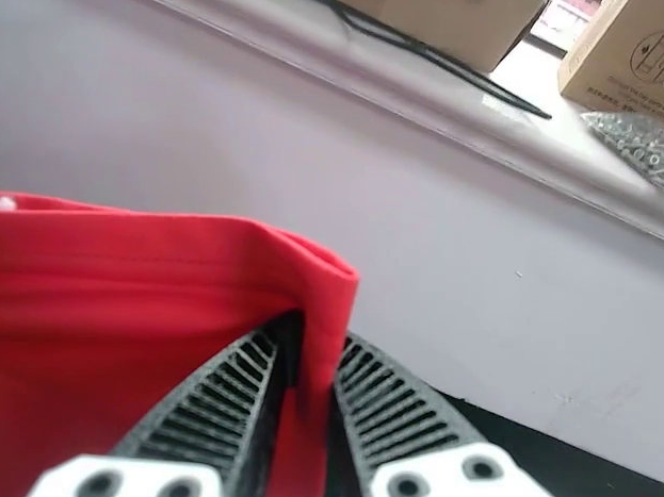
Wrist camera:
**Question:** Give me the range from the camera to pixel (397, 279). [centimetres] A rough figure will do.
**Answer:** Around 38 centimetres.

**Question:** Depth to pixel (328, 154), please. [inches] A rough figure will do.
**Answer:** Around 13 inches.

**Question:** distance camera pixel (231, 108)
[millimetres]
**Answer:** Around 333 millimetres.

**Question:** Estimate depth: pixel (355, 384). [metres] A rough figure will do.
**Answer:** Around 0.11 metres.

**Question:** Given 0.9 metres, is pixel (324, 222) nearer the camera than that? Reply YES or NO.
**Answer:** YES.

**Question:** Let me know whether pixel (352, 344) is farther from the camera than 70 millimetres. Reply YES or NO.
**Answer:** YES.

